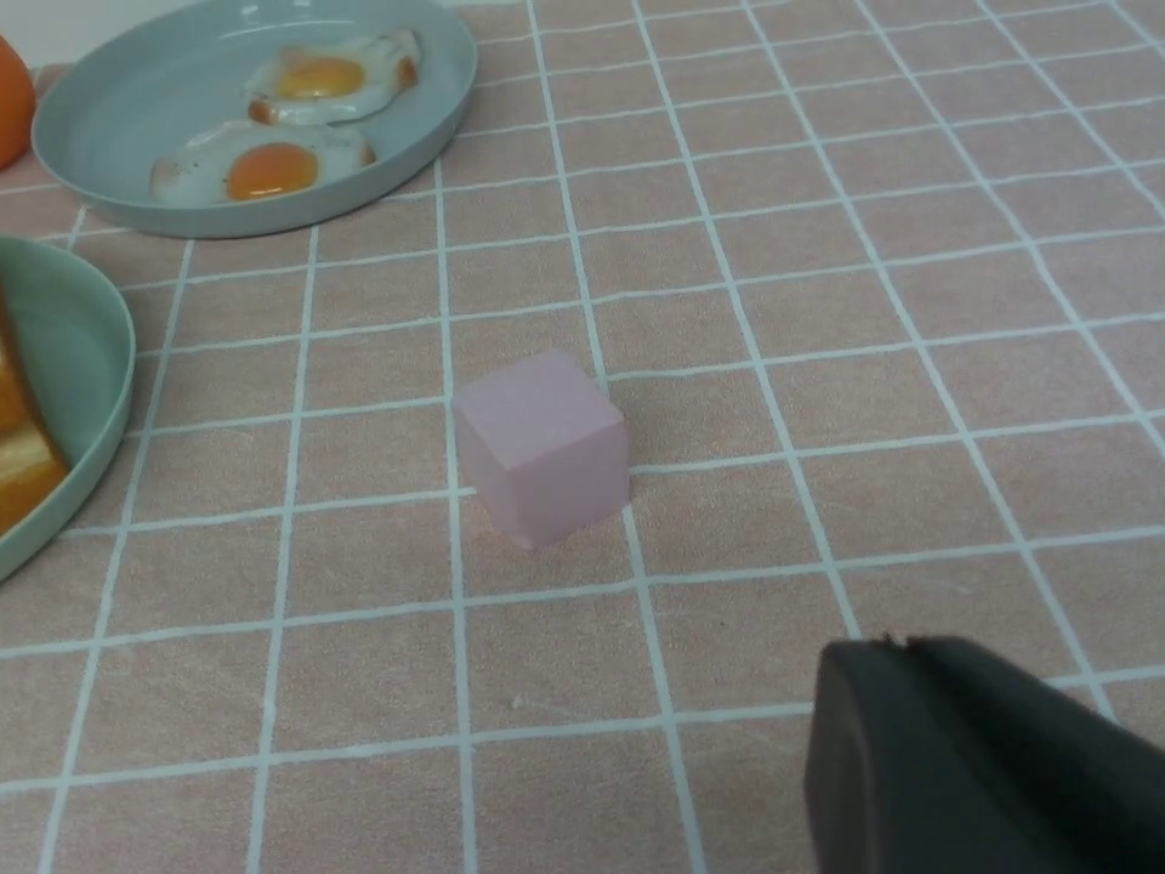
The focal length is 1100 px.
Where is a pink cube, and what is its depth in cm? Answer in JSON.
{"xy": [541, 435], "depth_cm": 27.6}
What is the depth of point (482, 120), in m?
0.458
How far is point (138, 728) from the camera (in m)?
0.270
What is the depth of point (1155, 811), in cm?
8.3
